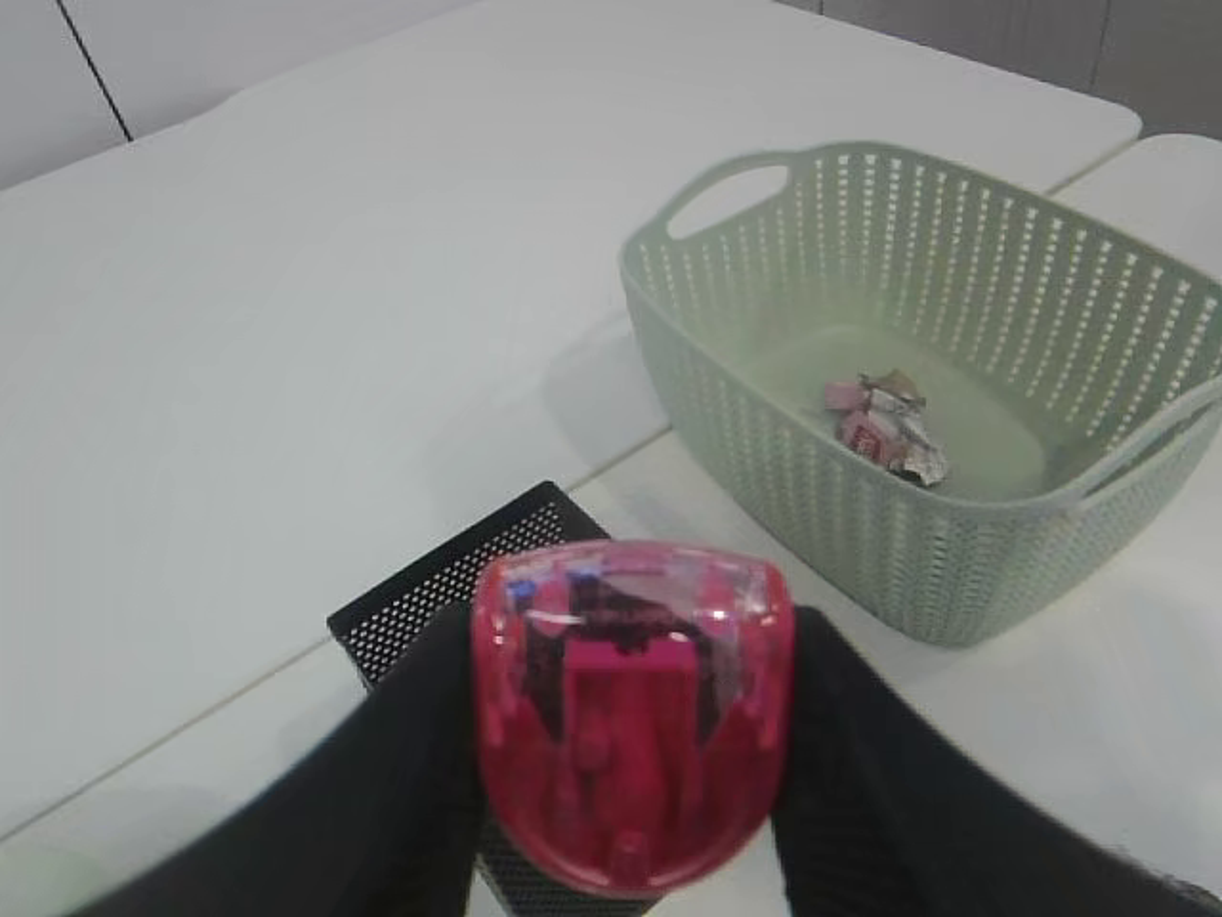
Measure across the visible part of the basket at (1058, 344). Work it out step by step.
Real span ≈ 17.3 cm
Edges: (775, 535), (1032, 193)
Span in pixels = √((1032 − 775)² + (535 − 193)²) = 428 px
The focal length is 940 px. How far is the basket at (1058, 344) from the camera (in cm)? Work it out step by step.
Distance = focal length × real span / span in pixels = 940 × 17.3 / 428 = 38.0 cm
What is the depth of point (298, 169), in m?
0.687
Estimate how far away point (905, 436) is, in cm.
39.0
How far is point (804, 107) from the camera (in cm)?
65.3
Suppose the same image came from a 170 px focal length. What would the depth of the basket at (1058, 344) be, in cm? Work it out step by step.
Distance = focal length × real span / span in pixels = 170 × 17.3 / 428 = 6.9 cm
